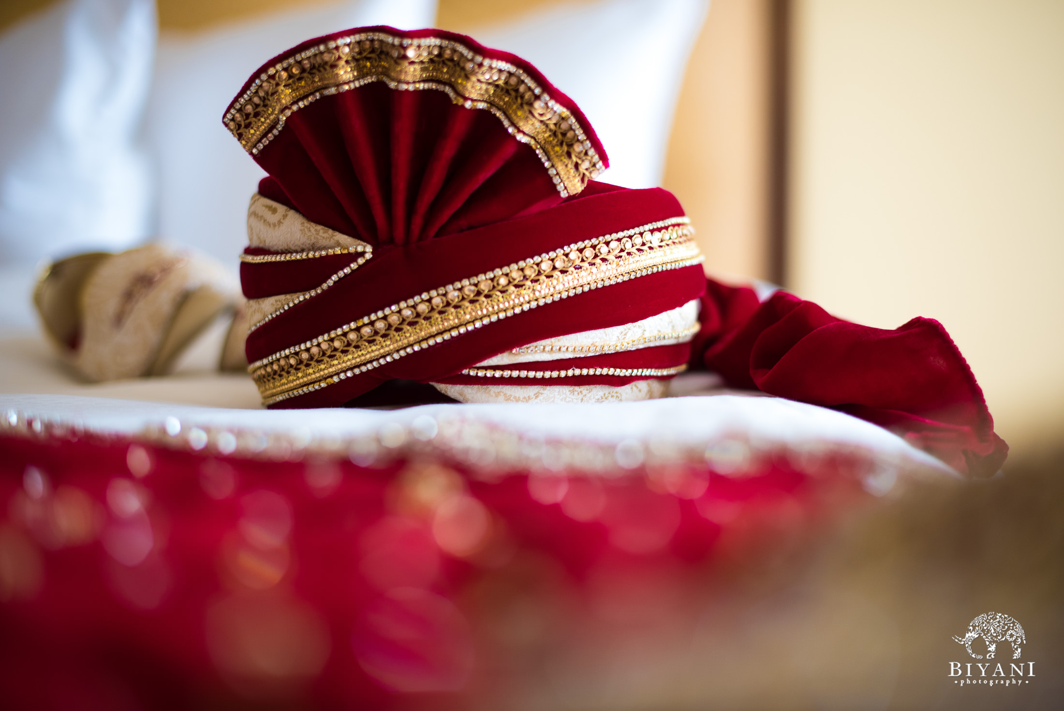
Can you tell if the gold embroidered trim seen at (475, 307) is more than 90 cm away from the camera?
(a) Yes (b) No
Answer: (b)
Can you tell if the surface at (781, 489) is more than 60 cm away from the camera?
(a) No (b) Yes
Answer: (a)
Can you tell if the surface at (336, 567) is more than 60 cm away from the camera?
(a) Yes (b) No
Answer: (b)
